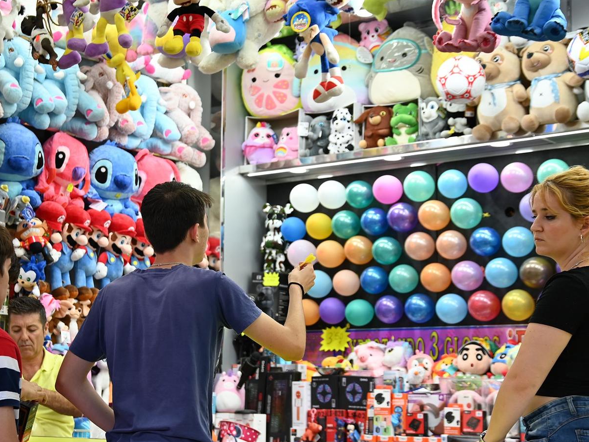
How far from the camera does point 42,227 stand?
5.29 meters

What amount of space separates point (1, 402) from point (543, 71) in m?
4.51

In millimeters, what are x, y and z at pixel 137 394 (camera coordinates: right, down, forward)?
(-349, 386, 2040)

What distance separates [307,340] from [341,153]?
1610 millimetres

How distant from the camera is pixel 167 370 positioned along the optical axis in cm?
203

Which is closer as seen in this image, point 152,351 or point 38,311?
point 152,351

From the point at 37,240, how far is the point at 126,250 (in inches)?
34.5

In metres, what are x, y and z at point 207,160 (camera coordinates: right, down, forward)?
(-0.67, -0.47, 7.15)

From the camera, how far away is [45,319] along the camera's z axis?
3.42 m

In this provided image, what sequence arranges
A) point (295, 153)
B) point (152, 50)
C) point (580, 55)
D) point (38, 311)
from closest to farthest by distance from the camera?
1. point (38, 311)
2. point (152, 50)
3. point (580, 55)
4. point (295, 153)

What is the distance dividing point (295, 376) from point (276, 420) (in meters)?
0.30

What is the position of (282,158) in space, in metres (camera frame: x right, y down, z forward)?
(-0.09, -0.47, 6.92)

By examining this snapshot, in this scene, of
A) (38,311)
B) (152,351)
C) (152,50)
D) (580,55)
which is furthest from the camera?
(580,55)

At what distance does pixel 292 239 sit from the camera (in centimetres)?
694

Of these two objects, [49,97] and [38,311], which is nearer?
[38,311]

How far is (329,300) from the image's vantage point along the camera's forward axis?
670 centimetres

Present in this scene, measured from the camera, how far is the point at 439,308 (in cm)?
616

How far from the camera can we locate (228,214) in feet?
22.8

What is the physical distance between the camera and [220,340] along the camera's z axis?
223 cm

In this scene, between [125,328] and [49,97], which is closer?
[125,328]

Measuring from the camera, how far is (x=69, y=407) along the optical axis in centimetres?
253

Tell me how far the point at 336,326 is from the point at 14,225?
2608 millimetres

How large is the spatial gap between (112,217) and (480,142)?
2.43m
